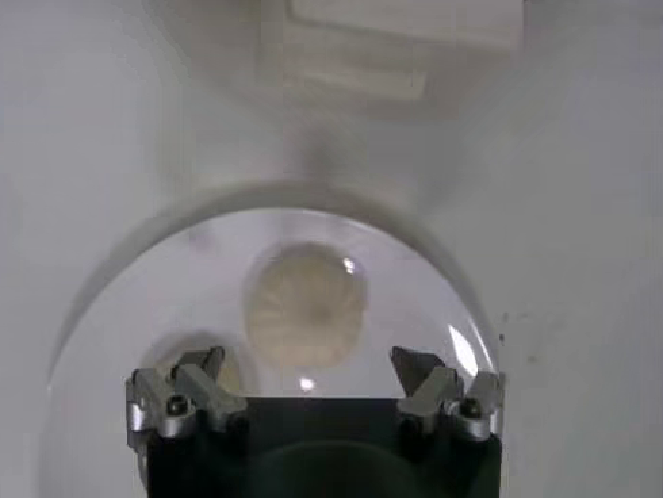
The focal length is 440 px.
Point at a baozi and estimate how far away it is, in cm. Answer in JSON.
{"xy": [307, 305], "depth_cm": 31.1}
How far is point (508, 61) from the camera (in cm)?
34.8
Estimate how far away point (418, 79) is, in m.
0.336
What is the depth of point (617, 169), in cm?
35.6
